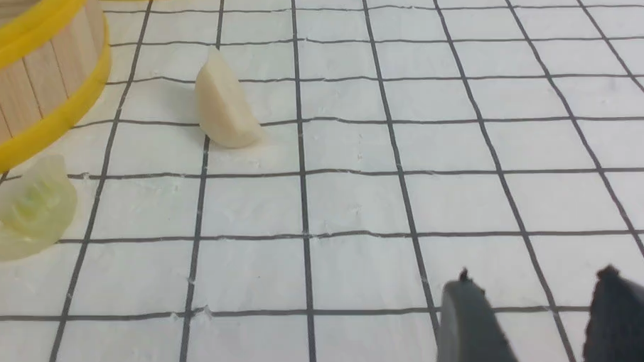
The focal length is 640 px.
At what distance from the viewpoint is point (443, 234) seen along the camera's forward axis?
0.929 ft

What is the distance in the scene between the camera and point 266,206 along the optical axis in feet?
0.961

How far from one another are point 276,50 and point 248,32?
2.7cm

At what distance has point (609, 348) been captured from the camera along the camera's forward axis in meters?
0.105

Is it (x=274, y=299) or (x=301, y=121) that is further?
(x=301, y=121)

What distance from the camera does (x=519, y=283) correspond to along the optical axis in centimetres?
26.6

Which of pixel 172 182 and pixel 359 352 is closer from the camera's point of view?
pixel 359 352

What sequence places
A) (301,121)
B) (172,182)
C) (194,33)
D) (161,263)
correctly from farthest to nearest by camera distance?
(194,33) > (301,121) > (172,182) > (161,263)

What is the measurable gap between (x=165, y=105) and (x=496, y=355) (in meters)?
0.284

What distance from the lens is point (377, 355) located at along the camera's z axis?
0.787 ft

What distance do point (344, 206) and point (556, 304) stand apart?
0.096m

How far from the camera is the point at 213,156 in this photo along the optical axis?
31.6 cm

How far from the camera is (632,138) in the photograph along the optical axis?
0.333 m

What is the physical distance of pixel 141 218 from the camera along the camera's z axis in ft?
0.937

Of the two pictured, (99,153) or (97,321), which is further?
(99,153)

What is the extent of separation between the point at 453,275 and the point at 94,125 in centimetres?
19.6

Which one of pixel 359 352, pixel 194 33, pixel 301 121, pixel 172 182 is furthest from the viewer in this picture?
pixel 194 33

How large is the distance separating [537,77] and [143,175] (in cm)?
22.2

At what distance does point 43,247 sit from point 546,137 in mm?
245

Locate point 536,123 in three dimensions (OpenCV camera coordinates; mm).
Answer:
(110, -30, 340)

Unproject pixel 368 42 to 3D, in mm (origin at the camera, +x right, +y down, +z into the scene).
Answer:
(28, -85, 393)

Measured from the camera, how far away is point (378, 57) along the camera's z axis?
0.382m

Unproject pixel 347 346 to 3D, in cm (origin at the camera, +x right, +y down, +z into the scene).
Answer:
(1.0, 6.2, 24.3)
